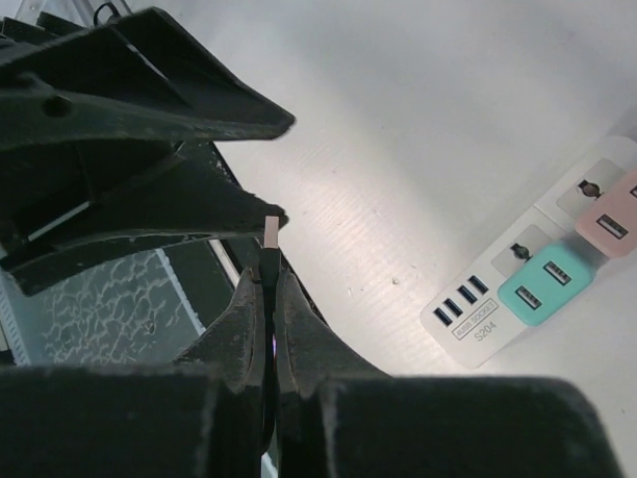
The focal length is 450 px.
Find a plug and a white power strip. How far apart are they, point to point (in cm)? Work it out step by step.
Plug: at (556, 275), depth ≈ 21.7 cm
White power strip: at (469, 322), depth ≈ 28.1 cm
Offset across the image ≈ 3.9 cm
Depth offset = 28.1 − 21.7 = 6.4 cm
Total distance = √(offset across the image² + depth offset²) = √(3.9² + 6.4²) = 7.5 cm
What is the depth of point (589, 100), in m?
0.269
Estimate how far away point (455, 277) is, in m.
0.315
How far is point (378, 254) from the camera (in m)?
0.348
